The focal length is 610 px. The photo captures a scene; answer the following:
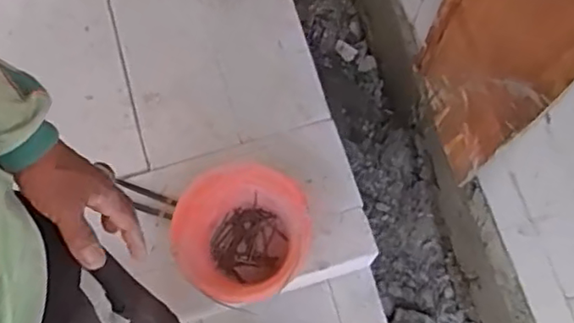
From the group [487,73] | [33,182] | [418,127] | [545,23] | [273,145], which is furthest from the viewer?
[418,127]

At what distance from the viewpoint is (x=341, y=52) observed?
6.381 ft

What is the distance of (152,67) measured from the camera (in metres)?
1.32

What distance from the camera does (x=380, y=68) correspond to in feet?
6.13

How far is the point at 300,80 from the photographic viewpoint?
130.4 centimetres

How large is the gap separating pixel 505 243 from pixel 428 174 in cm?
44.0

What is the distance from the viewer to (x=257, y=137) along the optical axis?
1271mm

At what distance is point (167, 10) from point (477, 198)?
811mm

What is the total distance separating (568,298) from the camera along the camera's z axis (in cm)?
107.5

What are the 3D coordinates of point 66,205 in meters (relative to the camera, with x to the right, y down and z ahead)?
(-0.189, 0.038, 0.520)

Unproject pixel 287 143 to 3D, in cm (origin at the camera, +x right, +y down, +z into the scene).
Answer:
(0.1, -3.8, 126.5)

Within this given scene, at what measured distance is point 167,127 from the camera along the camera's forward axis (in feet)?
4.20

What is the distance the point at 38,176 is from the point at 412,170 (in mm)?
1360

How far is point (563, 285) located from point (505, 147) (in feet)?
0.88

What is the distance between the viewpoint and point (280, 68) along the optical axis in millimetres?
1321

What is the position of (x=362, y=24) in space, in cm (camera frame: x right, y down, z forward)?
(23.8, -43.2, 191.0)

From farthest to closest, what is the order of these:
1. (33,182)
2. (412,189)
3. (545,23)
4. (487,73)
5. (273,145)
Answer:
(412,189), (273,145), (487,73), (545,23), (33,182)

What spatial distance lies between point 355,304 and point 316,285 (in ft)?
0.31

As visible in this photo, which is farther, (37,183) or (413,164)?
(413,164)

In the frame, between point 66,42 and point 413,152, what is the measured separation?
962mm

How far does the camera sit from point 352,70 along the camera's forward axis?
6.318 feet

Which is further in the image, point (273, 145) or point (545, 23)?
point (273, 145)

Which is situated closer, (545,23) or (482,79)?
(545,23)
